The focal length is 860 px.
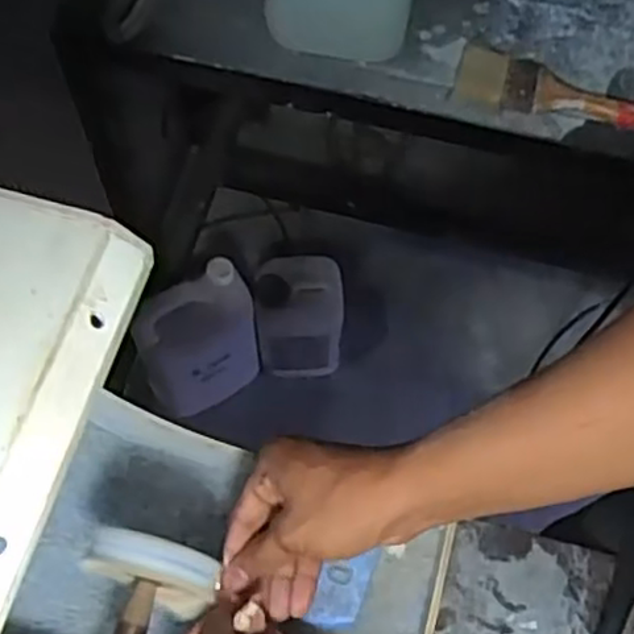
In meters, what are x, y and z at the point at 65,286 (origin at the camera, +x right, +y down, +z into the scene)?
(-0.105, -0.012, 0.365)

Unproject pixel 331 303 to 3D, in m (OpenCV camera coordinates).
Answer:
(0.023, -0.017, 1.340)

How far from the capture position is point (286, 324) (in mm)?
1343

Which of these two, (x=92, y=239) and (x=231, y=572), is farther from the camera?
(x=231, y=572)

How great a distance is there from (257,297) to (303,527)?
83.9 cm

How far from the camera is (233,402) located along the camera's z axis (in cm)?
147.7

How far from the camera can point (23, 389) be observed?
0.344m

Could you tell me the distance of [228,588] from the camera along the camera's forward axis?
514 millimetres

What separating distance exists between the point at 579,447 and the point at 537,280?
3.889 feet

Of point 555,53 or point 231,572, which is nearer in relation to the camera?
point 231,572

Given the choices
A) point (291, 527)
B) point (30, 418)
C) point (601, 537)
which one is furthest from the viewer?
point (601, 537)

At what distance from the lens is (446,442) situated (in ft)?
1.504

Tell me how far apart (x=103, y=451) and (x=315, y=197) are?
2.909 feet

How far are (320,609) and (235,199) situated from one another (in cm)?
112.6

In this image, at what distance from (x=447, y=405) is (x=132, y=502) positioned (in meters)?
0.954

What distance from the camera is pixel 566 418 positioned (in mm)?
435

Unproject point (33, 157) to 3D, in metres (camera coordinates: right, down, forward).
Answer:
(-0.364, -0.201, 1.133)

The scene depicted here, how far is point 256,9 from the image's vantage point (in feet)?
2.951

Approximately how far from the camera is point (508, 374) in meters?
1.510

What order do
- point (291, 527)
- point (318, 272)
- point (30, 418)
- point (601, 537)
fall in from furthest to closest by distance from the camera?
point (318, 272) > point (601, 537) > point (291, 527) > point (30, 418)

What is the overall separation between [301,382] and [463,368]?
0.289 meters

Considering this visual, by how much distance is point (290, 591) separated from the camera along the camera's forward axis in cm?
52.1

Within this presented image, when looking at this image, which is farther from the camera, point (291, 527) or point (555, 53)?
point (555, 53)
